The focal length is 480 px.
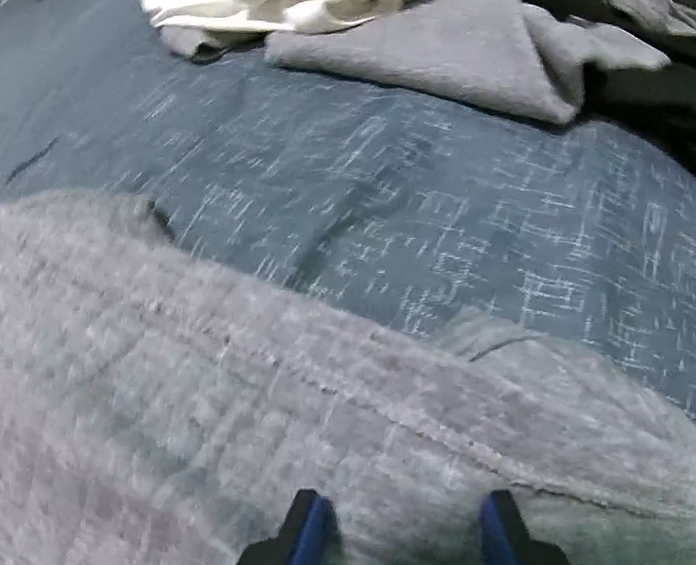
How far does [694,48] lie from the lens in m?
0.246

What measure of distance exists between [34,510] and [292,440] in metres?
0.082

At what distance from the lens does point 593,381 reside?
12.1 cm

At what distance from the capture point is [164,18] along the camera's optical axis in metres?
0.316

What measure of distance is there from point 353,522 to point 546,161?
18.4cm

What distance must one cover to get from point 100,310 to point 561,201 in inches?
7.34

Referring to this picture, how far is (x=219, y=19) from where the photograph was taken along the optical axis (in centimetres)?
30.0

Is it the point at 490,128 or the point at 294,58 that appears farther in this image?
the point at 294,58

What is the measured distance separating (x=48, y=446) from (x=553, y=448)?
5.65 inches

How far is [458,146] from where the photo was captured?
21.7 cm

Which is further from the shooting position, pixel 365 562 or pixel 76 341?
pixel 76 341

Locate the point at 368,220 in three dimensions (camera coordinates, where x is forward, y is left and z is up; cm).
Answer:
(18.4, -0.7, 2.4)

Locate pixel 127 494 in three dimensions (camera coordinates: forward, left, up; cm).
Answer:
(10.4, 5.9, -5.1)

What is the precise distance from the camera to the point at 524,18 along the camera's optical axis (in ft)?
0.746

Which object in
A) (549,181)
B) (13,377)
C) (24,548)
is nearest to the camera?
(24,548)

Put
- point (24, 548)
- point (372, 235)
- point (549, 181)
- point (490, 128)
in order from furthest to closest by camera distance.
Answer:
point (490, 128) > point (549, 181) > point (372, 235) > point (24, 548)

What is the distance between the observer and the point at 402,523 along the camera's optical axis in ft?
0.339

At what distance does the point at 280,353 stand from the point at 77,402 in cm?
6.5

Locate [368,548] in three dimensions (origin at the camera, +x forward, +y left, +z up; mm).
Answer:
(101, -4, -63)

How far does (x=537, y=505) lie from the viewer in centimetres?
10.2

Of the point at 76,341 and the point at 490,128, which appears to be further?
the point at 490,128

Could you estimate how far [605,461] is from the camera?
0.345 ft

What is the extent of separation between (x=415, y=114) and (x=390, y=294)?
0.397 feet
